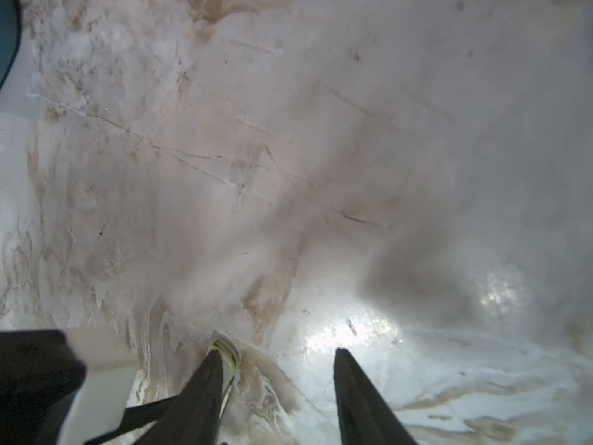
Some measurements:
1. For this image, determine the depth of pixel (339, 105). Give it in m. Return JSON.
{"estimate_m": 0.107}
2. How far is pixel (265, 350) from where the picture was taken (m)? Return JSON.
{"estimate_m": 0.146}
3. Any idea how far pixel (78, 414) is from pixel (482, 248) (m)? Return JSON.
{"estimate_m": 0.152}
4. Pixel (339, 105) to pixel (265, 350), how far (m)? Return JSON.
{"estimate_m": 0.127}
5. I want to know how far pixel (300, 109) is from the camera. Give it in m. Return JSON.
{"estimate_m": 0.113}
6. Tell me how far it is between pixel (550, 195) and pixel (300, 109). Give it in m. Return JSON.
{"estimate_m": 0.094}
7. In terms of depth, which comes first from the camera: pixel (78, 414) or pixel (425, 347)? Return JSON.
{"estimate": "pixel (78, 414)"}
